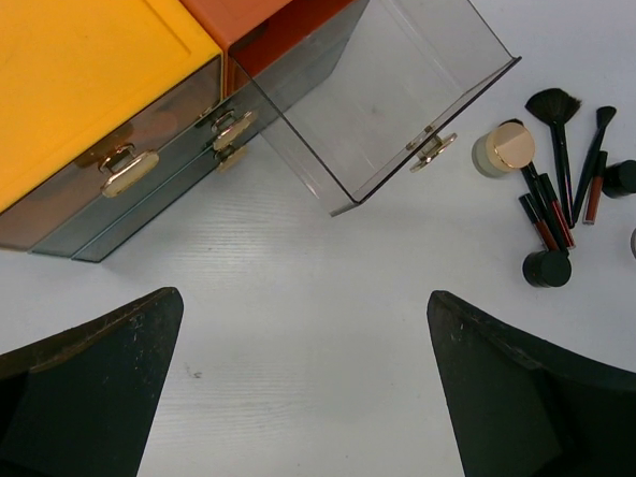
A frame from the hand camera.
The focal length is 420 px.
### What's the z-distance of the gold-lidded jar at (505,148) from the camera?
About 48.5 centimeters from the camera.

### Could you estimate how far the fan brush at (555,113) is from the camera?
That's 55.3 centimeters.

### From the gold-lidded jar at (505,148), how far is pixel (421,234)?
13.8 centimeters

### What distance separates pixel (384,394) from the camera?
The camera is 46.5 centimeters from pixel (384,394).

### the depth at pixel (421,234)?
Close to 49.8 centimeters.

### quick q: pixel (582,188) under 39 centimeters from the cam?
No

